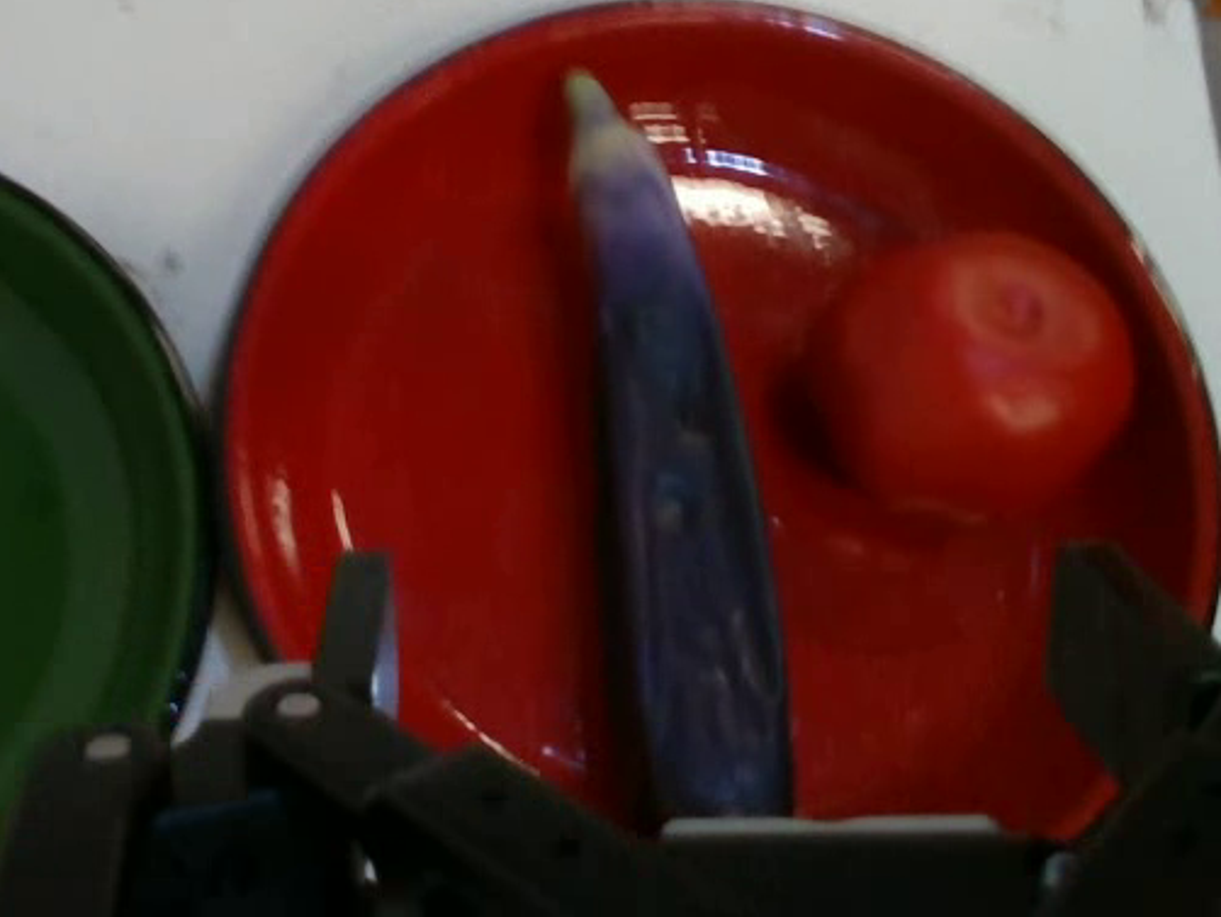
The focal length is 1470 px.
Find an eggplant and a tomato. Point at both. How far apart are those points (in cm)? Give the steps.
Eggplant: pixel (684, 555), depth ≈ 34.4 cm
Tomato: pixel (978, 368), depth ≈ 34.2 cm
Offset in the image plane ≈ 8.0 cm
Depth offset = 34.4 - 34.2 = 0.2 cm
Distance = sqrt(offset in the image plane^2 + depth offset^2) = sqrt(8.0^2 + 0.2^2) = 8.0 cm
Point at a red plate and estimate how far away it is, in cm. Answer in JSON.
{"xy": [397, 409], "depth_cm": 38.5}
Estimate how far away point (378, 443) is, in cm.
38.1
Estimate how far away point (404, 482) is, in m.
0.378
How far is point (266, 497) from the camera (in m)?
0.353
